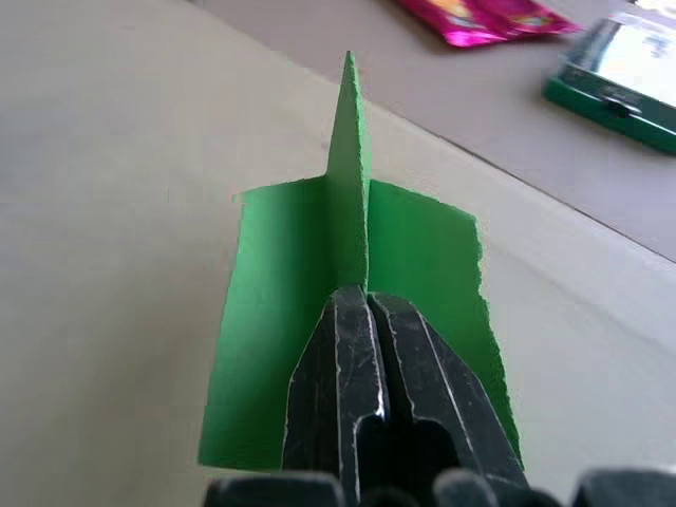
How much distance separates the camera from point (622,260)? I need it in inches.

8 in.

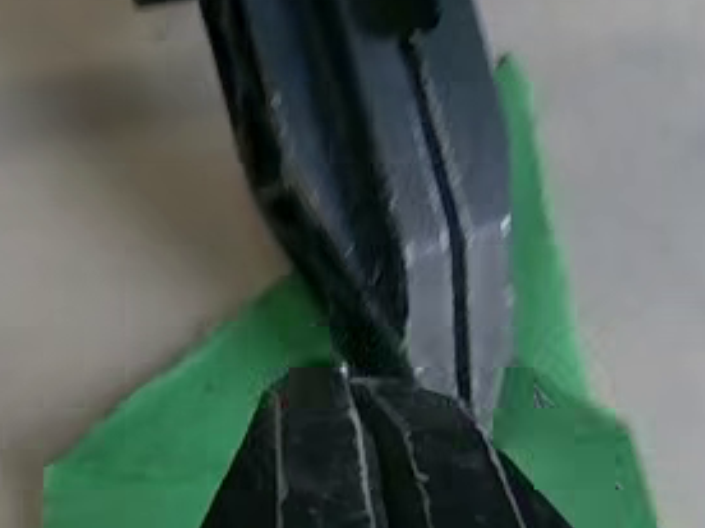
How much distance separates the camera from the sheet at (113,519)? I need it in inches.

5 in.

